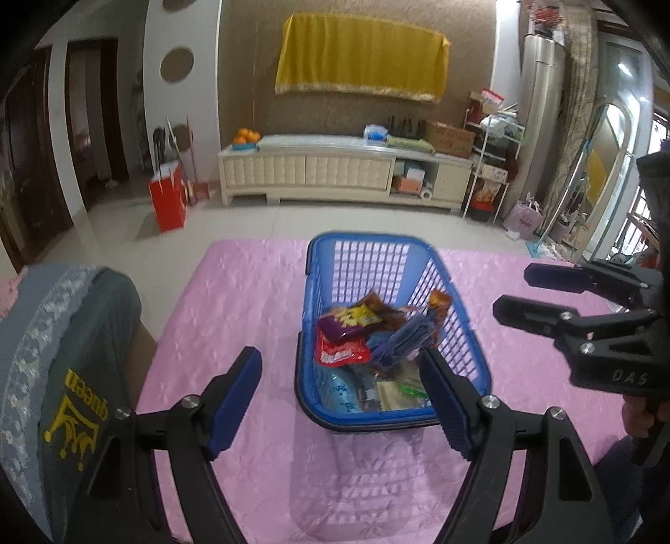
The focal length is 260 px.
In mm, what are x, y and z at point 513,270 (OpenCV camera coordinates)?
(444, -26, 548)

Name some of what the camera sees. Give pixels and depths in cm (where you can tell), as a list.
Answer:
- cream cabinet [344,172]: 151.5 cm
- grey cushion [71,347]
- red packet [341,354]: 27.1 cm
- orange packet [440,304]: 27.4 cm
- blue plastic basket [402,247]: 36.8 cm
- yellow cloth [360,59]

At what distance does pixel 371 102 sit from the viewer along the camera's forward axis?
1486 millimetres

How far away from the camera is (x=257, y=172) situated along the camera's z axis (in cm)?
146.5

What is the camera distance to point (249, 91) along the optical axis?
1.363 metres

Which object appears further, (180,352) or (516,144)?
(516,144)

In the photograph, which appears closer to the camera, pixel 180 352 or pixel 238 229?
pixel 180 352

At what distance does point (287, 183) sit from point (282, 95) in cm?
68.6

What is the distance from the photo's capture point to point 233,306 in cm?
40.3

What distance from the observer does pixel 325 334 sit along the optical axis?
0.998 feet

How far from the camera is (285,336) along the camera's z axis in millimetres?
369

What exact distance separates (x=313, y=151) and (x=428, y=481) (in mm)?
1585

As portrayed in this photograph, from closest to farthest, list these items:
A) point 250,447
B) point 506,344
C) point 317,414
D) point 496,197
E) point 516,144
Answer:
point 317,414, point 250,447, point 506,344, point 516,144, point 496,197

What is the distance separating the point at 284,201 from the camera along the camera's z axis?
164.0cm

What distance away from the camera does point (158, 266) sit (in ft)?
3.603

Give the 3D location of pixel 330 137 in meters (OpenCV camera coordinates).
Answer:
(-0.065, -1.002, 1.590)

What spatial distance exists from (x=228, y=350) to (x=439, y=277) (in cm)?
31.2

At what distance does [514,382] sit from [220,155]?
174.4 centimetres
